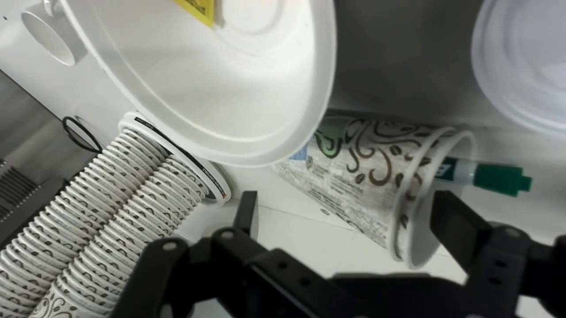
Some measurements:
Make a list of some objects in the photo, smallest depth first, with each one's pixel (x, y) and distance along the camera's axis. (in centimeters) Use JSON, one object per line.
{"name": "white plastic lid", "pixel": [518, 47], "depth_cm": 13.9}
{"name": "green marker", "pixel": [508, 180], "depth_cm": 18.1}
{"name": "white plastic lid", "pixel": [251, 88], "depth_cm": 19.1}
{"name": "white mug", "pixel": [51, 28], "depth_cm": 31.5}

